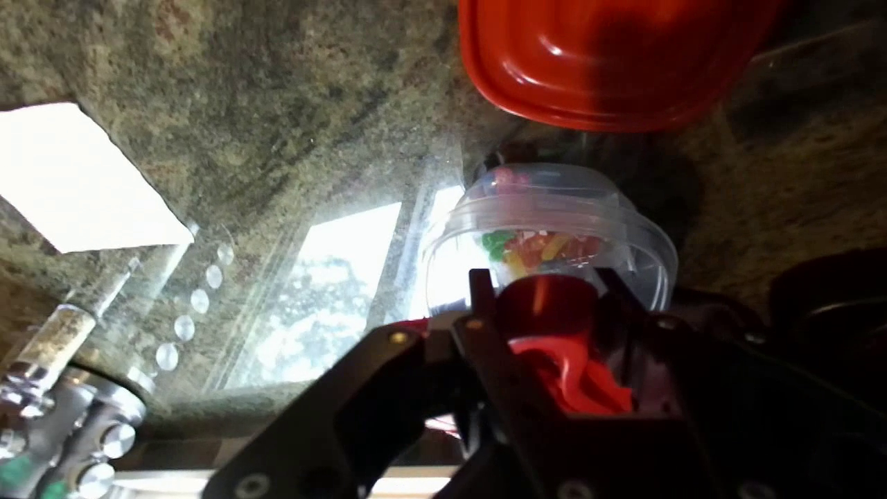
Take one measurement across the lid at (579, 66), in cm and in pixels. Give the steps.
True size ≈ 15.1 cm
Endpoints: (465, 66), (743, 66)
Size in pixels = 743 - 465 = 278 px
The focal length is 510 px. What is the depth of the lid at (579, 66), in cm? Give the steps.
Depth = focal length · true size / size in pixels = 510 · 15.1 / 278 = 27.7 cm
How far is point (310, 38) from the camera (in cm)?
31.5
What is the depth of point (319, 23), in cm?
30.8
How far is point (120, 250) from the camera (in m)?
0.527
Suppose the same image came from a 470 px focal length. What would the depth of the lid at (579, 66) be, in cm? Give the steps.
Depth = focal length · true size / size in pixels = 470 · 15.1 / 278 = 25.5 cm
